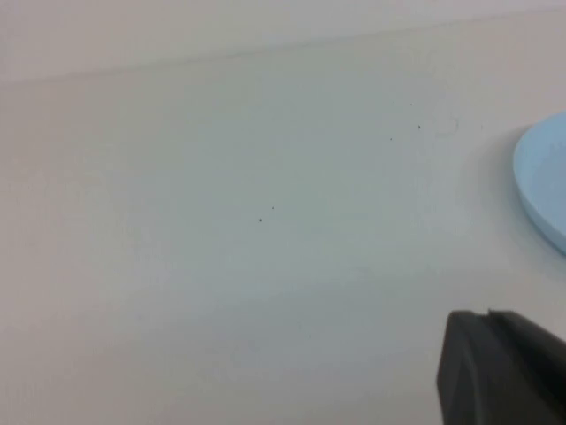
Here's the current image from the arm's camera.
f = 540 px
Looking at this photo, what's the depth of the spot at pixel <9, 184>? 0.464 metres
What's the camera's distance to the spot at pixel <399, 111>? 0.485 metres
Measure the straight-line distance from the spot at pixel <499, 199> to the spot at pixel <223, 91>. 0.297 metres
Estimate how far from the lens the spot at pixel <223, 91> is. 0.551 metres
Range to the spot at pixel <95, 384>? 0.303 metres
